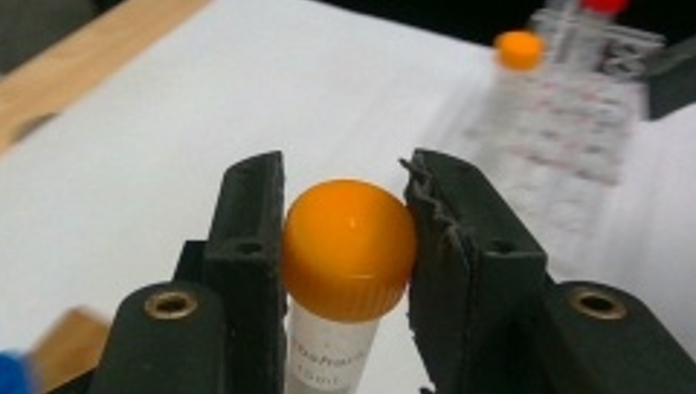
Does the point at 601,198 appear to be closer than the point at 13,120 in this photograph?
Yes

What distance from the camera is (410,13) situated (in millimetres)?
1162

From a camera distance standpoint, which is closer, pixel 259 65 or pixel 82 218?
pixel 82 218

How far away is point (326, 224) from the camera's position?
0.091 m

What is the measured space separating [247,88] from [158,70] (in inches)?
2.99

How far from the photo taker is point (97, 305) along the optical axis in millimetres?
325

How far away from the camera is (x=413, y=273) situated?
97 millimetres

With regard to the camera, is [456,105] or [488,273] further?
[456,105]

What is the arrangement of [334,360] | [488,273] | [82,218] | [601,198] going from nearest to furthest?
[488,273] < [334,360] < [82,218] < [601,198]

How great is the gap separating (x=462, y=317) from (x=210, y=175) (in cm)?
34.4

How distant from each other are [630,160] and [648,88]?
0.217 m

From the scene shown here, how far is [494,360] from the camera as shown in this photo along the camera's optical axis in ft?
0.264

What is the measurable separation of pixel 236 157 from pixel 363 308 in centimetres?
33.9

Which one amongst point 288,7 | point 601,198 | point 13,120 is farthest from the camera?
point 288,7

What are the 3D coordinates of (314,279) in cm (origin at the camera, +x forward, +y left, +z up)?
(9.0, 0.5, -1.2)

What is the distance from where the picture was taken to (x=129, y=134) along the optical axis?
0.428m

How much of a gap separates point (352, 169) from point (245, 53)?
0.163 m

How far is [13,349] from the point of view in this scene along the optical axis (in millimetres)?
302

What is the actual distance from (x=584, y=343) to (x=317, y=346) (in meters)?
0.047

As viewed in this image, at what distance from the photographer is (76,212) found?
1.219ft

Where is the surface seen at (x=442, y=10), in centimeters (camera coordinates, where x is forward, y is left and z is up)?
(111.3, -16.2, 32.6)

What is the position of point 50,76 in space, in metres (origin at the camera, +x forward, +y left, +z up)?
(0.506, 0.250, 0.101)

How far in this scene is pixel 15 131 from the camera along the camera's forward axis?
1.483ft
